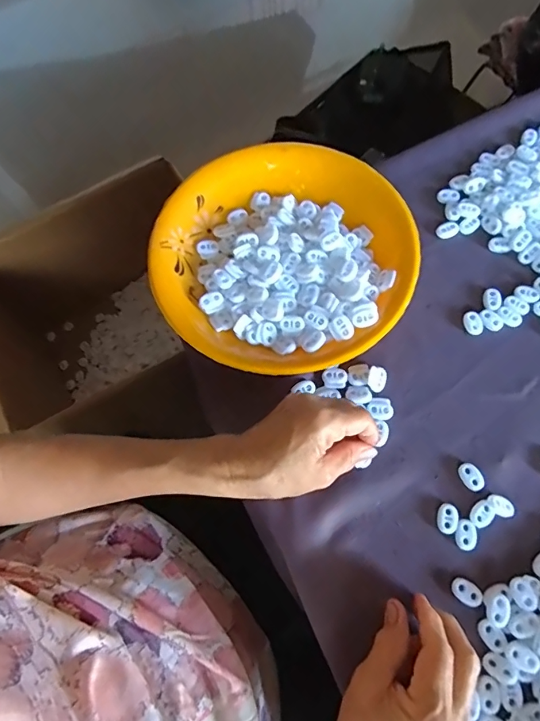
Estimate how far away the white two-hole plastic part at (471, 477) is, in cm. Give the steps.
Opposite edges: (462, 463), (480, 491)
Physical size: about 2.7 cm
Size in pixels = sqrt((480 - 462)^2 + (491 - 463)^2) = 33 px
Focal length: about 450 px
Depth = focal length * physical size / size in pixels = 450 * 2.7 / 33 = 36.8 cm
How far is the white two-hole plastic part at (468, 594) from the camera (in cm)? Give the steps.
Opposite edges: (453, 580), (480, 605)
Physical size: about 2.8 cm
Size in pixels = sqrt((480 - 453)^2 + (605 - 580)^2) = 37 px
Depth = focal length * physical size / size in pixels = 450 * 2.8 / 37 = 34.1 cm
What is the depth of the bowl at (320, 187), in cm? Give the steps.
Opposite edges: (148, 258), (420, 258)
Physical size: about 25.8 cm
Size in pixels = 420 - 148 = 272 px
Depth = focal length * physical size / size in pixels = 450 * 25.8 / 272 = 42.7 cm
